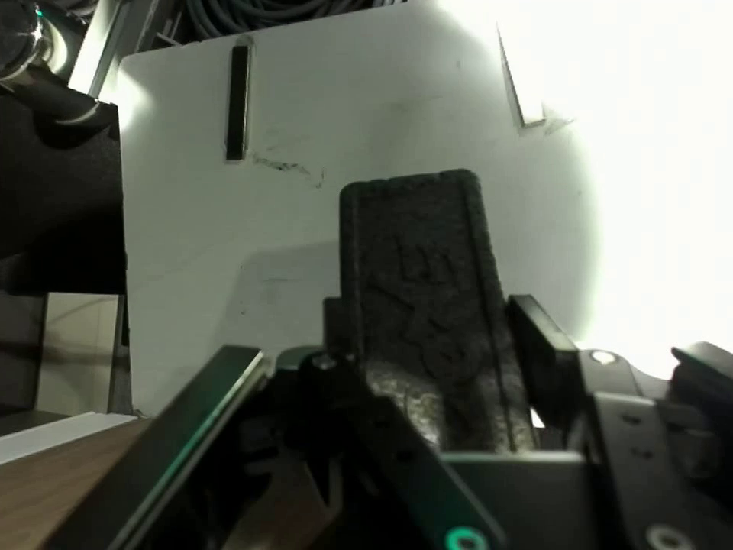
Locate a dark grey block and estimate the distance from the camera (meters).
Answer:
(424, 259), 0.170 meters

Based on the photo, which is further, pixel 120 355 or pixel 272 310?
pixel 120 355

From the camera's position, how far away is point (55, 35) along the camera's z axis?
12.44 inches

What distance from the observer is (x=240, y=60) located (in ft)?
0.941

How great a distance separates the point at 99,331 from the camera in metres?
1.374

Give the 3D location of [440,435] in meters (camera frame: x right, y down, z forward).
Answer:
(0.018, 0.040, 0.140)

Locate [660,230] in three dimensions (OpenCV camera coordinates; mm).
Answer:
(122, -19, 241)

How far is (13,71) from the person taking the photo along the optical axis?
306 millimetres

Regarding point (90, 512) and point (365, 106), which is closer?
point (90, 512)

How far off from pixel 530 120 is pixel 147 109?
19.9 centimetres

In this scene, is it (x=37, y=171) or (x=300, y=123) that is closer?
(x=300, y=123)

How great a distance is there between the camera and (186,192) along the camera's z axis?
29.4 cm

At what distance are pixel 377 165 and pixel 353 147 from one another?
0.015m

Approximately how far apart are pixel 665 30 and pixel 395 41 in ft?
0.378

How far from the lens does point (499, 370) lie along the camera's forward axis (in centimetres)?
14.8

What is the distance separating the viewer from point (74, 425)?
118.7 centimetres

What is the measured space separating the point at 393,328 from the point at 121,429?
3.890ft

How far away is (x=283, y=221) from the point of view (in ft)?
0.919

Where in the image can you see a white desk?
(176, 228)
